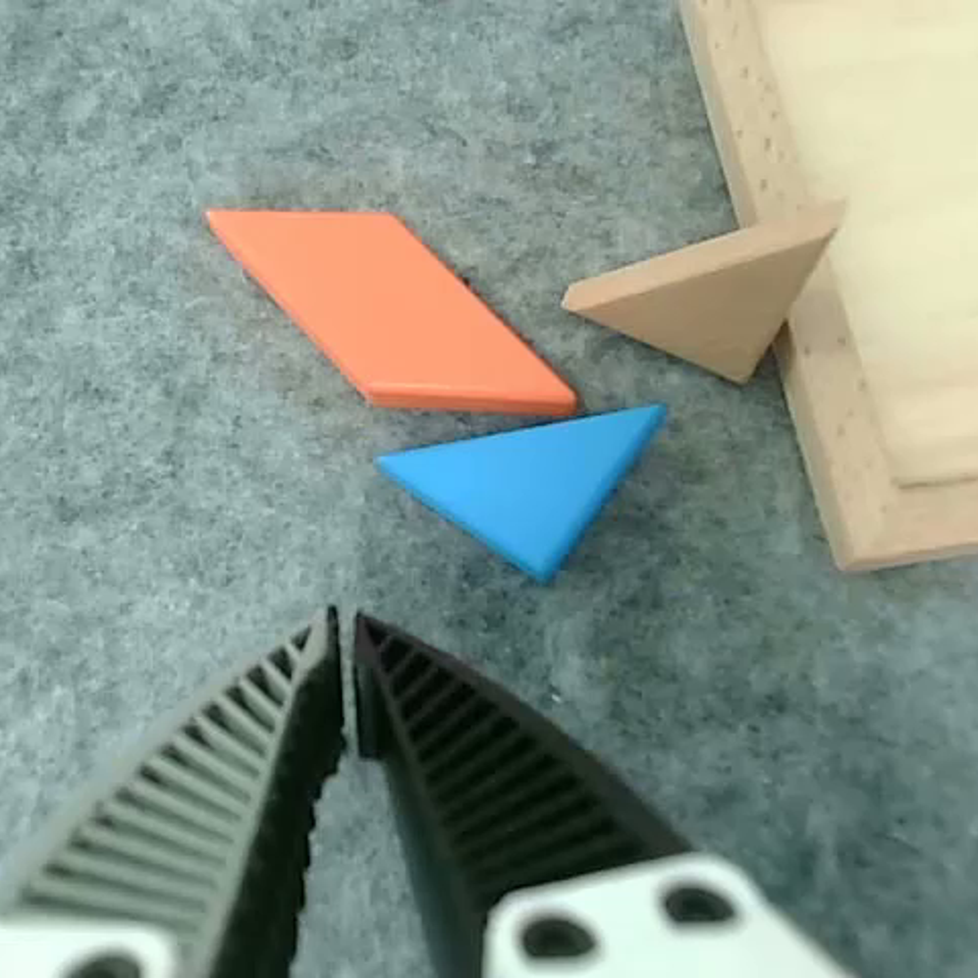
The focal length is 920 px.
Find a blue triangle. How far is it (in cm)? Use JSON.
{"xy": [526, 490], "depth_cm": 14.7}
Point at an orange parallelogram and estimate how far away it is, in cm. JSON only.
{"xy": [400, 324], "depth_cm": 15.7}
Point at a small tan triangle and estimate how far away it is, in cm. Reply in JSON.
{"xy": [712, 300], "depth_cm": 14.6}
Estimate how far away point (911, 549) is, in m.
0.142
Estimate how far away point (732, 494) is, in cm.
15.4
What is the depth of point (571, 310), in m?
0.157
